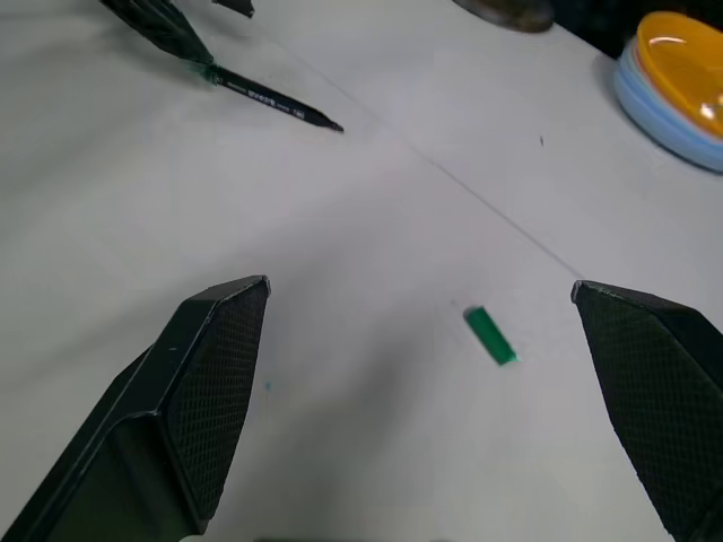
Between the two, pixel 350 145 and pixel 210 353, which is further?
pixel 350 145

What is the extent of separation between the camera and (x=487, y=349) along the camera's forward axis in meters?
0.243

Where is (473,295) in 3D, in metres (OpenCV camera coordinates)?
(0.071, 0.015, 0.267)

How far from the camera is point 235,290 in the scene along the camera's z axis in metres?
0.085

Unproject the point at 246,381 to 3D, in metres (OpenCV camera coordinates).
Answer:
(-0.022, 0.022, 0.089)

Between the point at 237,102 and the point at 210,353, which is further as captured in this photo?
the point at 237,102

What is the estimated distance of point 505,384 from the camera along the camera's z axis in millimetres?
229

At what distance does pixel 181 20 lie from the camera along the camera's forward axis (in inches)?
10.30

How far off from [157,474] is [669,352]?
78mm

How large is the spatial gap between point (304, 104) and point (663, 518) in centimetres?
30.9

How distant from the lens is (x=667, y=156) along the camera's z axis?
468 millimetres

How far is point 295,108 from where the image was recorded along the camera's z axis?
0.318 metres

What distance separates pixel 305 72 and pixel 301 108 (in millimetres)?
66

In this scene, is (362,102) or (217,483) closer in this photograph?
(217,483)

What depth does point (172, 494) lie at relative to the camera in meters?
0.064

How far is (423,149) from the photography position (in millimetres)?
349

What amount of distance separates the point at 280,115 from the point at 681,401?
0.308 metres

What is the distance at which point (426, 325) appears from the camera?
0.243 metres

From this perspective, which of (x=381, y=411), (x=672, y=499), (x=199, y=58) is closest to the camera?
(x=672, y=499)

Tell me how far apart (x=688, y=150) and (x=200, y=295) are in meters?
0.506

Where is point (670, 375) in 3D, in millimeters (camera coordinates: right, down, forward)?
(49, 16, 69)

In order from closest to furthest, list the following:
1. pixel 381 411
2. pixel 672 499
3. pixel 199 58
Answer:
pixel 672 499
pixel 381 411
pixel 199 58

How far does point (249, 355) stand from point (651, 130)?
0.501 m
